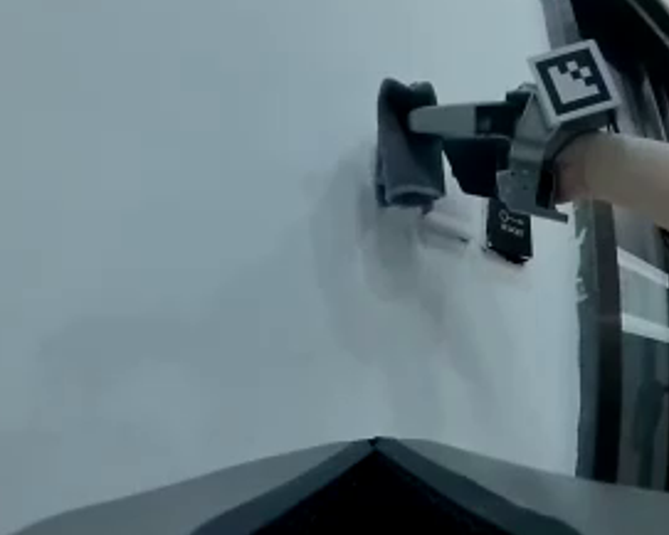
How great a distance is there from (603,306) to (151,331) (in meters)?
0.554

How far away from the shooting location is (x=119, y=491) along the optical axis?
9.99 inches

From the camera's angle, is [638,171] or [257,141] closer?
[638,171]

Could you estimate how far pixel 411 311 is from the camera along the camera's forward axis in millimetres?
371

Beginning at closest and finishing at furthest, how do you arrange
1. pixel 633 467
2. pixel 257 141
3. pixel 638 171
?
pixel 638 171
pixel 257 141
pixel 633 467

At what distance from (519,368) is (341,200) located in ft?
0.949

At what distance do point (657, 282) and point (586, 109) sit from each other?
1.054 metres

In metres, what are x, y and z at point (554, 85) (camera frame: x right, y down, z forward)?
(0.170, -0.143, 0.240)

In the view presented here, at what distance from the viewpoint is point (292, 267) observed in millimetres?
337

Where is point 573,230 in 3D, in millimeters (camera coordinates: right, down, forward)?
(369, -54, 503)

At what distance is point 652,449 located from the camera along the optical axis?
770mm

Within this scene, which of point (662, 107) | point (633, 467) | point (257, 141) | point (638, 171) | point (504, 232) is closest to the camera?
point (638, 171)

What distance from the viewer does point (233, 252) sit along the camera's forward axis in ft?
1.055

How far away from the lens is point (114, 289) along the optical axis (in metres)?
0.283

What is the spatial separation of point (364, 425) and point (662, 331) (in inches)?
42.83

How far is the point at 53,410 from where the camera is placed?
0.817 ft

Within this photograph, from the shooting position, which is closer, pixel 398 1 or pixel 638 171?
pixel 638 171

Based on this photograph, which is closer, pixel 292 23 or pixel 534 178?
pixel 534 178

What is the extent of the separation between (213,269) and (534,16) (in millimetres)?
816

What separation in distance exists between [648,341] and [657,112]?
98.6cm

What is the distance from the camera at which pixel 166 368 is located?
28.6 cm

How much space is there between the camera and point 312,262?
34.4 centimetres

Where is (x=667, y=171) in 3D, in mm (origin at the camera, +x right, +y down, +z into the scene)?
(260, -73, 219)
